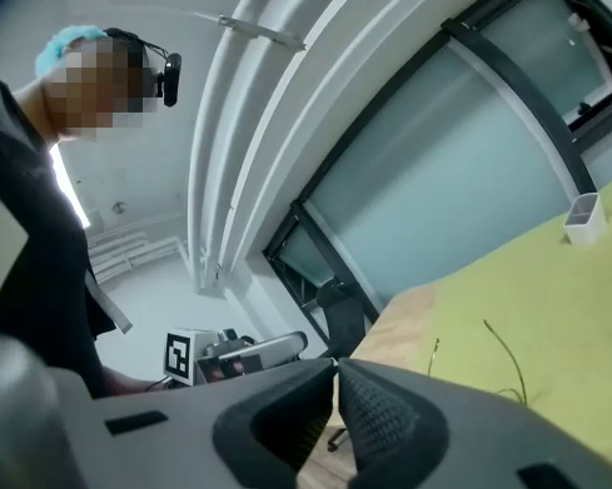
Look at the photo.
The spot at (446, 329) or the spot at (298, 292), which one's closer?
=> the spot at (446, 329)
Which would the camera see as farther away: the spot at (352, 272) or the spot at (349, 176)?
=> the spot at (352, 272)
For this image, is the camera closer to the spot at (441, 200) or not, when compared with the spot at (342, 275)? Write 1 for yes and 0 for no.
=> 1
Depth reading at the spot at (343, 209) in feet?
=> 4.9 feet
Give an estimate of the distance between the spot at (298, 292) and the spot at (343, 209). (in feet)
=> 4.2 feet
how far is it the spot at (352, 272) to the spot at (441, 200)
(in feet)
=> 3.0 feet
